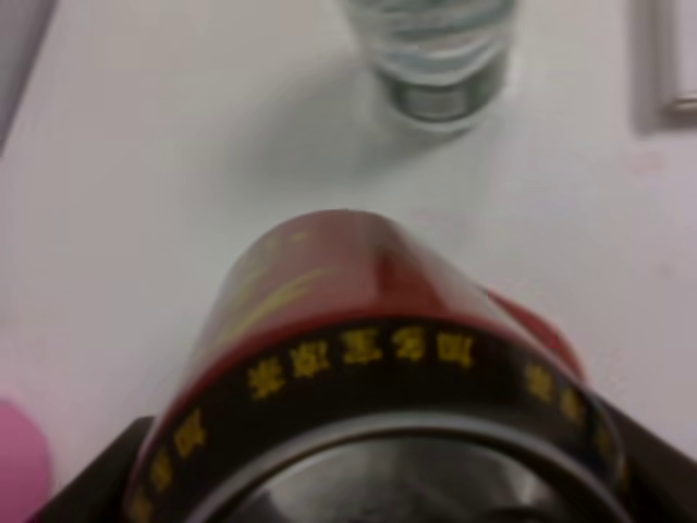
pixel (572,229) z-depth - 29.9 cm
estimated depth of pixel (355,117) - 32.3 cm
depth of pixel (648,90) - 29.6 cm
